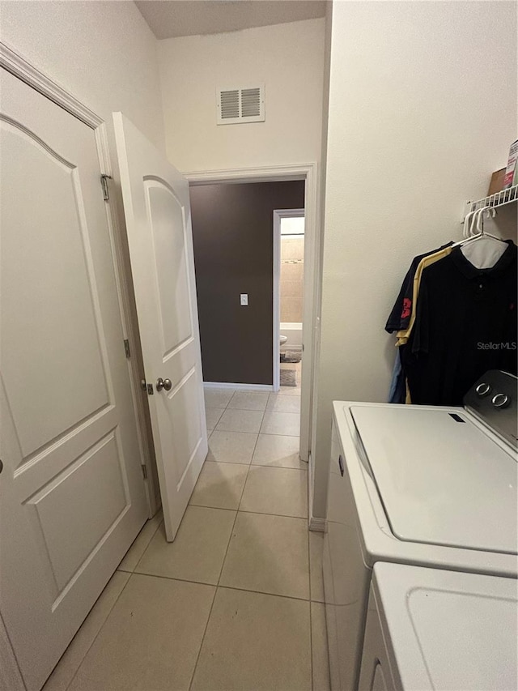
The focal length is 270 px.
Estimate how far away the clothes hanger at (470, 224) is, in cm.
103.3
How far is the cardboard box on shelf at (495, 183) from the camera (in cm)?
97.2
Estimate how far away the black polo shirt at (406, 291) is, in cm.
104.6
